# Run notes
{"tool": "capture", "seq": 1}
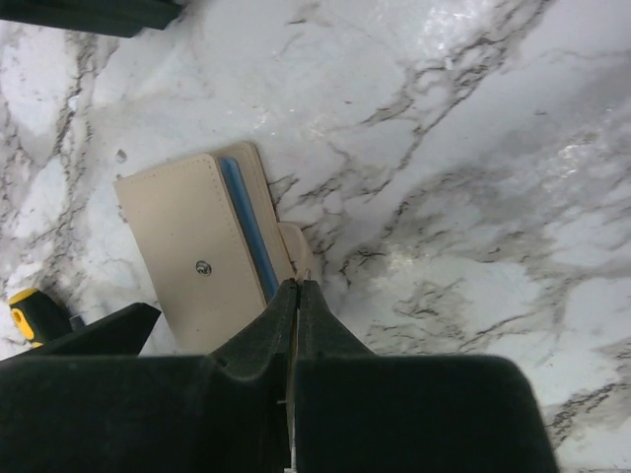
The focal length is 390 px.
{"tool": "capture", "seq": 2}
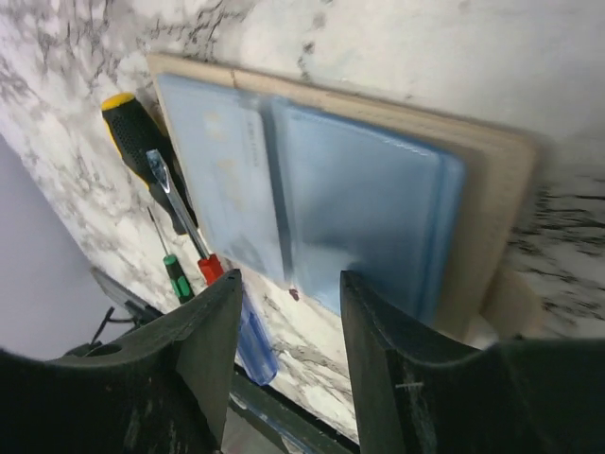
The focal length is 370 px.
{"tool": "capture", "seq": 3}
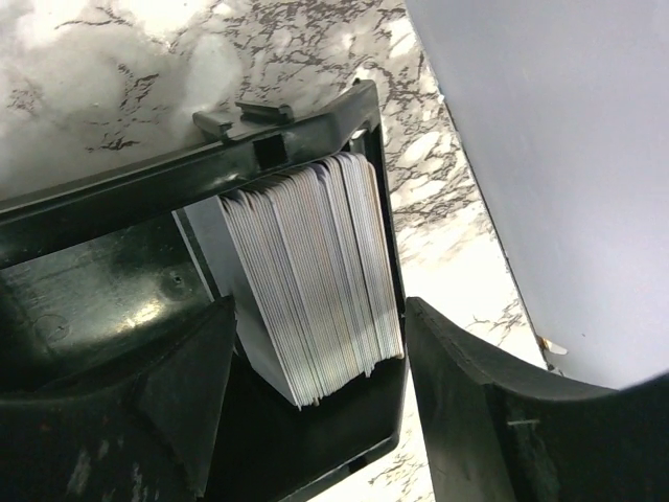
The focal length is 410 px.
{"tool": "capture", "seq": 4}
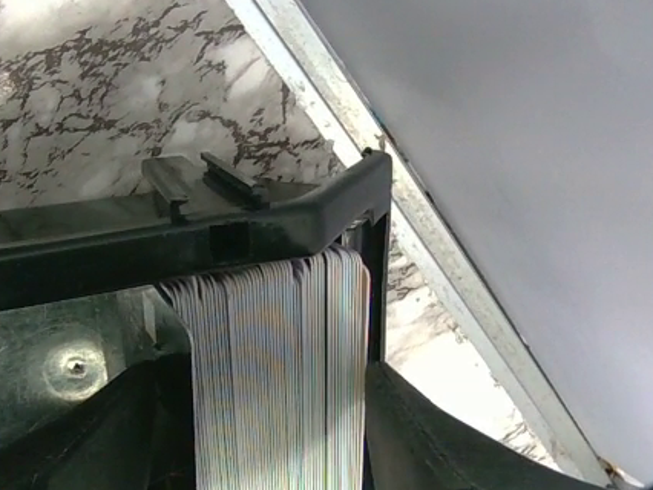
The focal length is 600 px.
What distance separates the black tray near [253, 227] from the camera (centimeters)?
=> 11.0 cm
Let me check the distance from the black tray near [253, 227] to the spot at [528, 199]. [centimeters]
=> 11.9 cm
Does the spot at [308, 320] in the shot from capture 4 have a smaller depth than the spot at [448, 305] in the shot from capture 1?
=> yes
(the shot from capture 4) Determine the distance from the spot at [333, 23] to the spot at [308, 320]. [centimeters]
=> 12.0 cm
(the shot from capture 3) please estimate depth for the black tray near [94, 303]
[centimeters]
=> 15.9 cm
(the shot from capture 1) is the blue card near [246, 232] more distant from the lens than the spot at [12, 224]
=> no
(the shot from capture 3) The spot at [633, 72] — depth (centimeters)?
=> 15.4 cm
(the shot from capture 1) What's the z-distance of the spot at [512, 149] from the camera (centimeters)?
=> 14.9 cm
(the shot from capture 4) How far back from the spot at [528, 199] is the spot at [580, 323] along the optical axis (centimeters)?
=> 4.0 cm
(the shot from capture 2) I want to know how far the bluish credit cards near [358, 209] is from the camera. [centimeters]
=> 12.1 cm
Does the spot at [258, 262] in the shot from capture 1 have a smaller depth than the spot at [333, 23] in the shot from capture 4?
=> yes
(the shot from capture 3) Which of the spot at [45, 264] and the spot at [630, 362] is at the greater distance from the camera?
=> the spot at [630, 362]
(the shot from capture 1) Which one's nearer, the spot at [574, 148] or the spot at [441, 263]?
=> the spot at [574, 148]
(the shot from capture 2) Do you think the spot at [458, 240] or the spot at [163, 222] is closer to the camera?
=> the spot at [458, 240]
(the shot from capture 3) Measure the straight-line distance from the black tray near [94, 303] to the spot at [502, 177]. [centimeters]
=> 23.9 cm
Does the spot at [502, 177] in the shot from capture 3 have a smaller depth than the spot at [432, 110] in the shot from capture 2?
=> no
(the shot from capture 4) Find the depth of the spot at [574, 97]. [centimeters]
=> 14.6 cm
